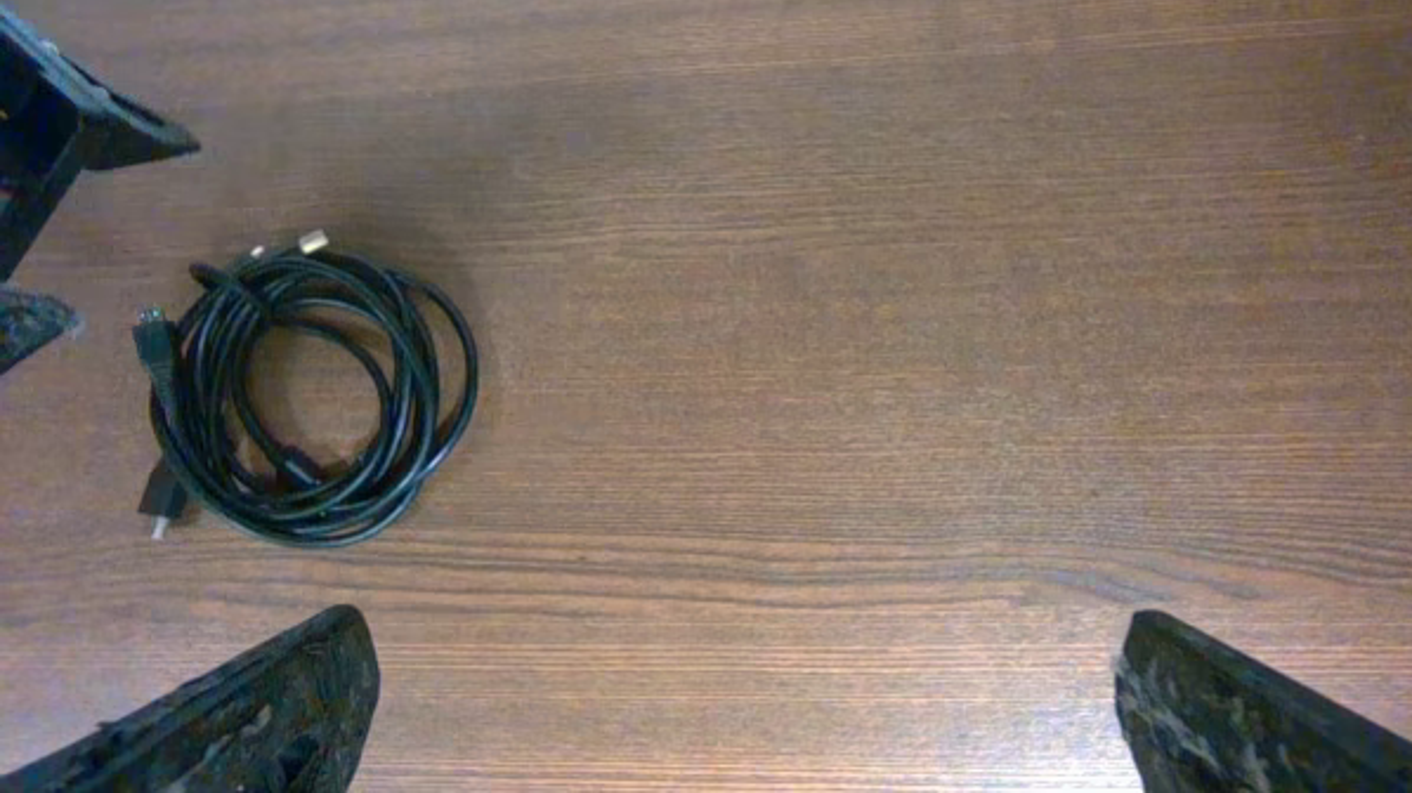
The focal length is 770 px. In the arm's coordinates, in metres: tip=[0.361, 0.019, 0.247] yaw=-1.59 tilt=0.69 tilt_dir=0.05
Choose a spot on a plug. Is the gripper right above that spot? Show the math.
Plug: at (166, 496)
Where the gripper would land: (784, 594)
Offset right in the image ≈ -0.295 m
Offset up in the image ≈ 0.043 m
Image right, in the arm's axes = (cos(yaw), sin(yaw)) = (cos(-1.59), sin(-1.59)) = (-0.019, -1.000)
Image up, in the arm's axes = (-sin(yaw), cos(yaw)) = (1.000, -0.019)
Move = offset right × image right + offset up × image up = -0.295 × (-0.019, -1.000) + 0.043 × (1.000, -0.019) = (0.049, 0.294) m
Goal = tip + move = (0.361, 0.019) + (0.049, 0.294) = (0.410, 0.313) m
Length of the move = √(0.049² + 0.294²) = 0.298 m
Lined up (within 0.02 m)? 0.298 ≥ 0.02, so no
